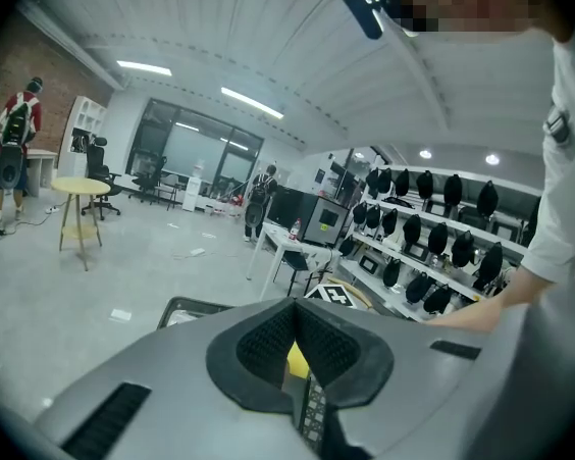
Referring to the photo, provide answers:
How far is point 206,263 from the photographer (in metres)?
1.823

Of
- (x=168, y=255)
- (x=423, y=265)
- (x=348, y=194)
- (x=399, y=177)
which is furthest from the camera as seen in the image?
(x=348, y=194)

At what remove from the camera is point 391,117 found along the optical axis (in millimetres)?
1764

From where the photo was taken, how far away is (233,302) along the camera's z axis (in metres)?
1.412

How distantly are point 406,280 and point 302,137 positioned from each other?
4163 millimetres

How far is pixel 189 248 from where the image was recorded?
1.984 m

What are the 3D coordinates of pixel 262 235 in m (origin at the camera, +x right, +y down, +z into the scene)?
(-0.287, 0.059, 1.755)

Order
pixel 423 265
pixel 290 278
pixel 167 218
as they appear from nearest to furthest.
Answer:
1. pixel 423 265
2. pixel 290 278
3. pixel 167 218

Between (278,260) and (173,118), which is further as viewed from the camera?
(173,118)

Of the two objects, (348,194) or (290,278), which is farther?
(348,194)

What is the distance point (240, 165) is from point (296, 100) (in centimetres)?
253.7

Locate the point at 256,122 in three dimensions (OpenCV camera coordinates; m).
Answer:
(-0.885, -3.019, 3.757)

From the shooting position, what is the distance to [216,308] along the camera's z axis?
51.6cm

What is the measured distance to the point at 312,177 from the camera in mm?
4875

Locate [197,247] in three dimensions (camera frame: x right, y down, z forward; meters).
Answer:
(-1.346, 0.266, 2.111)

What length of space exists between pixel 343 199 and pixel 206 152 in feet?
15.787

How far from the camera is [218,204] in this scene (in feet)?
12.859

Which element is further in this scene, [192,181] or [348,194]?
[348,194]

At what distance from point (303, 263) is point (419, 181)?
4.995 feet

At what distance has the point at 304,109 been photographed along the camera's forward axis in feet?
7.583

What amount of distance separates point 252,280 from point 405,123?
10.524ft

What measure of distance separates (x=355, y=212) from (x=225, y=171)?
3.832 meters

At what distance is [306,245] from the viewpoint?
146.8 cm
